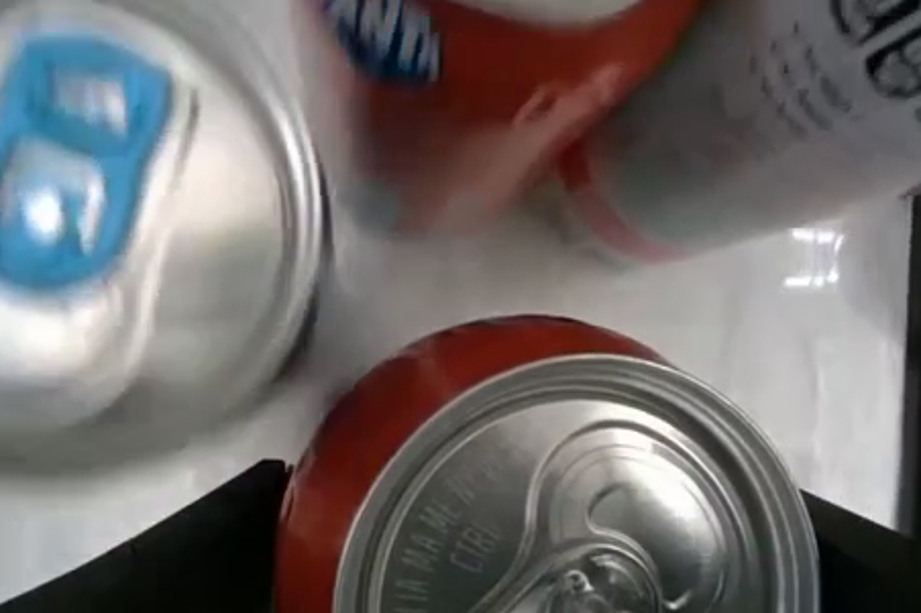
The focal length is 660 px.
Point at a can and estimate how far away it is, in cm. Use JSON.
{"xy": [547, 542], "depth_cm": 7.0}
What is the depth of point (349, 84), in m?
0.10
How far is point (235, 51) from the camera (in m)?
0.19
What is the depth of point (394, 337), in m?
0.20
